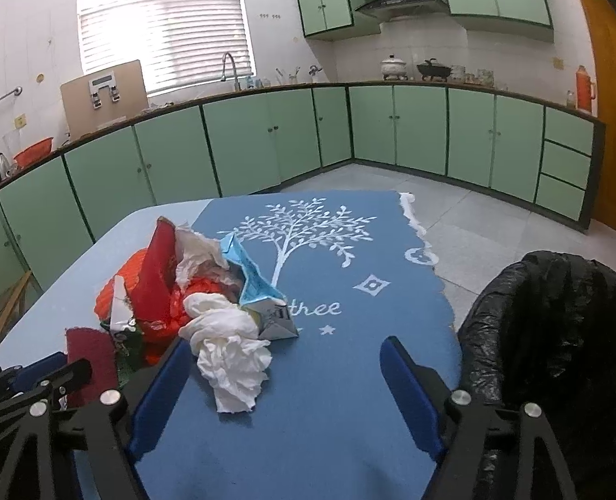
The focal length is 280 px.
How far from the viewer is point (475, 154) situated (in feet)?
5.363

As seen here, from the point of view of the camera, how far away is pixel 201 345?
0.518ft

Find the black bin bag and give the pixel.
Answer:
[560,335]

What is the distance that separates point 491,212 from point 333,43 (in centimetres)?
242.7

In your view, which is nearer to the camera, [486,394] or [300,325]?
[486,394]

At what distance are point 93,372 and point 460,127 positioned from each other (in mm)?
2159

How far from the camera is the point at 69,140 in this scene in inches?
43.53

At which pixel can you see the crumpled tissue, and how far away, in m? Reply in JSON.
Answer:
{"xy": [236, 362], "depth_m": 0.147}

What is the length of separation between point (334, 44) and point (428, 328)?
3.282m

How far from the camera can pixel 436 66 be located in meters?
1.641

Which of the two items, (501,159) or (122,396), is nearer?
(122,396)

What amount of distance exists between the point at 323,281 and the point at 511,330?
0.602ft

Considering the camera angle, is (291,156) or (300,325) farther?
(291,156)

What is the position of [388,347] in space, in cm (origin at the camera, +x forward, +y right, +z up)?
(10.6, 3.3, -3.9)

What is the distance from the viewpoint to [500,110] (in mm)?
1340

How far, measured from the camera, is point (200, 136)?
150.9 centimetres

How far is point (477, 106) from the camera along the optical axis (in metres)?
1.452

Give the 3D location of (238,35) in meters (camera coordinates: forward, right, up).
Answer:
(1.843, -0.546, 1.873)

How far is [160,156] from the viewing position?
54.58 inches
